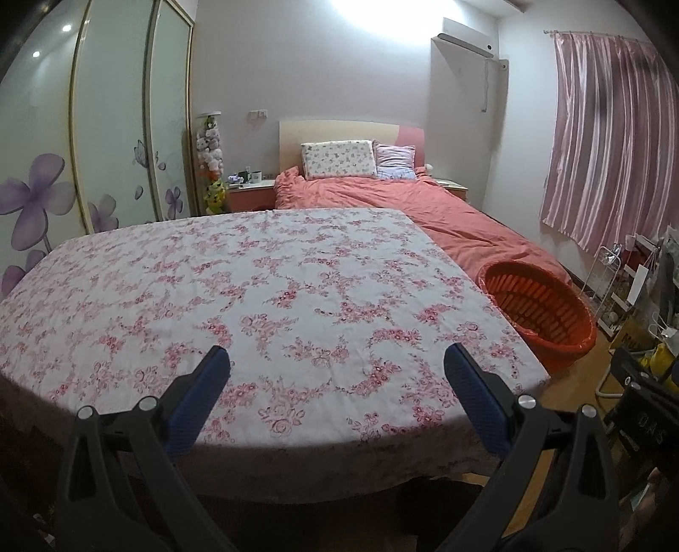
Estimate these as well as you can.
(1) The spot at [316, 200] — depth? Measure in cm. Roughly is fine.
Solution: 163 centimeters
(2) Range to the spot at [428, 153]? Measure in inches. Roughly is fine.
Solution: 101 inches
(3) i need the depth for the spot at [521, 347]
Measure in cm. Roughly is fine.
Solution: 27 centimeters
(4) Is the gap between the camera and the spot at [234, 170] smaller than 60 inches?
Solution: no
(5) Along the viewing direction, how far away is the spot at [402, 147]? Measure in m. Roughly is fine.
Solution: 2.36 meters
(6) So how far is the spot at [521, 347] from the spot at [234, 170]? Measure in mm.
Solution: 2614 millimeters
